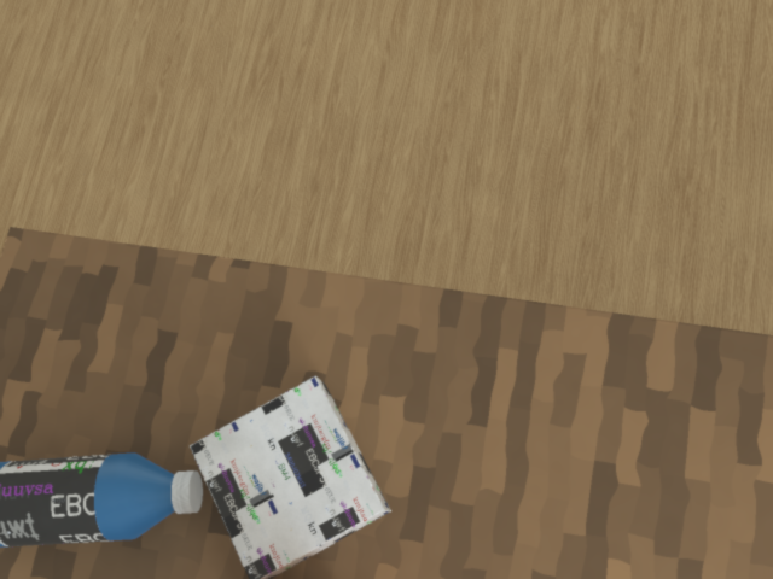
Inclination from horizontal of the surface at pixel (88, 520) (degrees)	33
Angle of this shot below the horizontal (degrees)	72
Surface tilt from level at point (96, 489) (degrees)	7
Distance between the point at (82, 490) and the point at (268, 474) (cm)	13.1
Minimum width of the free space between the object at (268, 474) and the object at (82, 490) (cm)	0.5
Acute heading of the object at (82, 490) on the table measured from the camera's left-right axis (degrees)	3
